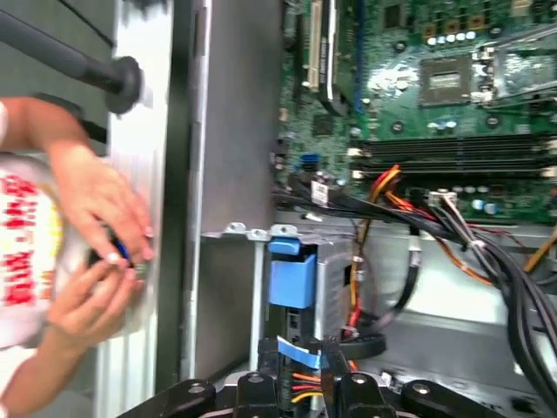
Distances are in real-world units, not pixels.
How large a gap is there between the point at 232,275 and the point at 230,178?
8.4cm

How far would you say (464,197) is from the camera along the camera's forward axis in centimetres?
28.3

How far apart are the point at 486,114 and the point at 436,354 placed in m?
0.212

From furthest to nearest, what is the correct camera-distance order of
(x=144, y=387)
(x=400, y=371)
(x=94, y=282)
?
(x=144, y=387) > (x=94, y=282) > (x=400, y=371)

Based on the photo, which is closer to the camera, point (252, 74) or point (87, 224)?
point (252, 74)

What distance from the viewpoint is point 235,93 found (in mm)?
289

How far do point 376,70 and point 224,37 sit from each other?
144 mm

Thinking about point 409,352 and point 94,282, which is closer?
point 409,352

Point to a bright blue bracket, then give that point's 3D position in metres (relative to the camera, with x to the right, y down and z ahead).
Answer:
(292,273), at (0.009, 0.035, 0.202)

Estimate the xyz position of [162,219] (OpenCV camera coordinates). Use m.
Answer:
(-0.075, 0.005, 0.225)

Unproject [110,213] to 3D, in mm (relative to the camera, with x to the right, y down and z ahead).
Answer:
(-209, 1, 432)

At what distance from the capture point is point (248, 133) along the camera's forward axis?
0.312m

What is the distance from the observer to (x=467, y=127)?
0.287 metres

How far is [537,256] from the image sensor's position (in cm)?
24.8

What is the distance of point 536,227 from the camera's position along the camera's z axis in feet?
0.878

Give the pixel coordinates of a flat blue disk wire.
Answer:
[299, 351]

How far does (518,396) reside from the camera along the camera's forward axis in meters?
0.280

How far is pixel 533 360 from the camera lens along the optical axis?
0.177m

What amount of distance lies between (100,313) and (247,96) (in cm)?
31.2
